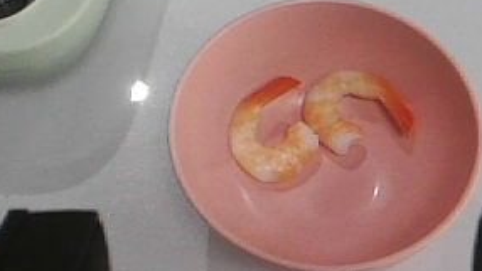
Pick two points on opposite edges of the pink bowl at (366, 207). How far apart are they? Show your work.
Physical size: about 13.2 cm
Opposite edges: (171, 137), (481, 137)
Size in the image = 481 - 171 = 310 px
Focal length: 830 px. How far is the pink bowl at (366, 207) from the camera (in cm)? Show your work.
Depth = focal length * physical size / size in the image = 830 * 13.2 / 310 = 35.3 cm
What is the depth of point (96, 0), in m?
0.401
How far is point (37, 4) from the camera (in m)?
0.392
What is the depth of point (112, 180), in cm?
40.5
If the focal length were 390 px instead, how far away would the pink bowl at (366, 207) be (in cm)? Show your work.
Depth = focal length * physical size / size in the image = 390 * 13.2 / 310 = 16.6 cm
